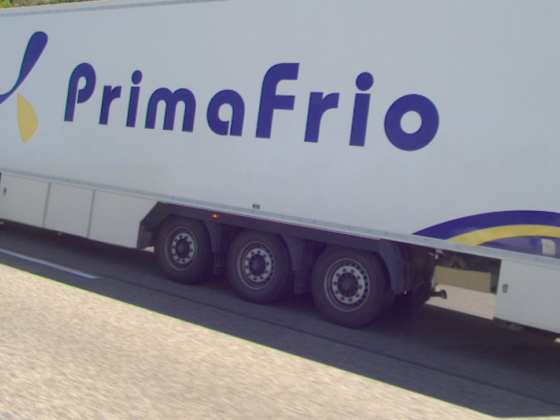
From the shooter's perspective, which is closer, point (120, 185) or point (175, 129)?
point (175, 129)

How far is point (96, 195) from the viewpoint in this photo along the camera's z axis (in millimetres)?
9077

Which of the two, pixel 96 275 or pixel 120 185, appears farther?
pixel 120 185

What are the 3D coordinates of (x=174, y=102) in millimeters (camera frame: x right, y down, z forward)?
(-1516, -1492, 8232)

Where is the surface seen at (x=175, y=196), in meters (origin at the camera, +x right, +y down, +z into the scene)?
(-1.47, -0.18, 8.09)

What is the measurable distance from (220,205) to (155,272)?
6.14 feet

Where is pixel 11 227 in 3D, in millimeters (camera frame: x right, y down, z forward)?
(-4750, 288, 10328)

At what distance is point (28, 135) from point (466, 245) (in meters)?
7.75

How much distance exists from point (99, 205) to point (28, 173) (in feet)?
6.22

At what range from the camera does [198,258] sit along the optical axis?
824 centimetres

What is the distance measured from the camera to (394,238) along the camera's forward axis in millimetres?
6310

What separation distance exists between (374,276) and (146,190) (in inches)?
145

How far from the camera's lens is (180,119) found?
813 cm

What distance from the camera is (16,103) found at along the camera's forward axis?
1030cm

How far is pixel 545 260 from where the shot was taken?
5411 millimetres

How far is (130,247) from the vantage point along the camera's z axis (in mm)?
8608

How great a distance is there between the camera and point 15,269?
763 cm

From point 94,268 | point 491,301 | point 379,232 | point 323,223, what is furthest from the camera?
point 94,268

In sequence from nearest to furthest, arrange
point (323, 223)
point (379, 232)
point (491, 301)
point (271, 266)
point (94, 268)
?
point (379, 232), point (323, 223), point (271, 266), point (491, 301), point (94, 268)

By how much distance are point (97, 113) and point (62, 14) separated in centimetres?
198

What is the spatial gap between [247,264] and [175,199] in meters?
1.45

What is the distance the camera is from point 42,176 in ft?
32.2

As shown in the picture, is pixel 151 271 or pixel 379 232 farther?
pixel 151 271
